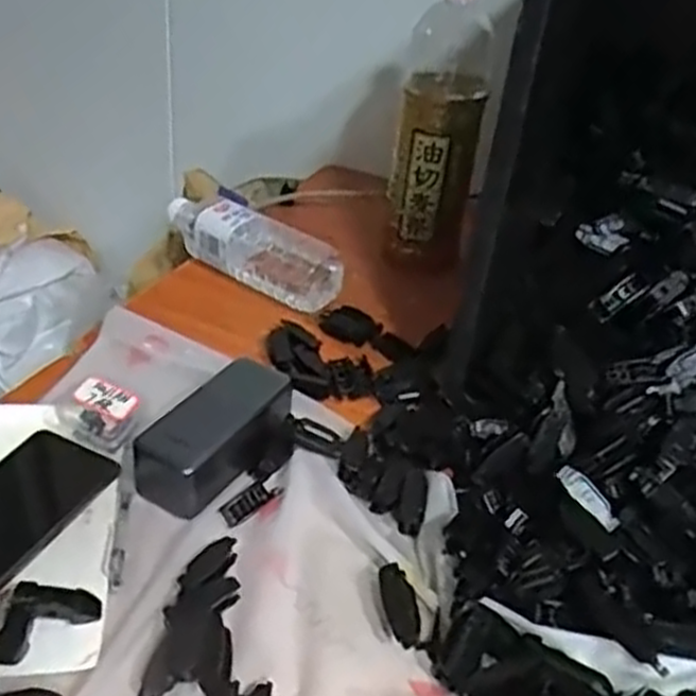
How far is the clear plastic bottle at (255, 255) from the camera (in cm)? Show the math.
Edge pixels: (167, 206), (339, 292)
Real span: about 19.4 cm
Span in the image = sqrt((339 - 167)^2 + (292 - 206)^2) = 192 px
Focal length: about 800 px
Depth = focal length * real span / span in the image = 800 * 19.4 / 192 = 80.8 cm
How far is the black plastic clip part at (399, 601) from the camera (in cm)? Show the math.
Edge pixels: (391, 563), (408, 648)
Real span: about 5.4 cm
Span in the image = sqrt((408 - 391)^2 + (648 - 563)^2) = 87 px
Depth = focal length * real span / span in the image = 800 * 5.4 / 87 = 49.7 cm
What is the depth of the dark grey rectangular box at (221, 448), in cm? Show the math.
Edge pixels: (142, 496), (288, 376)
Real span: about 13.9 cm
Span in the image = sqrt((288 - 142)^2 + (496 - 376)^2) = 189 px
Depth = focal length * real span / span in the image = 800 * 13.9 / 189 = 58.8 cm
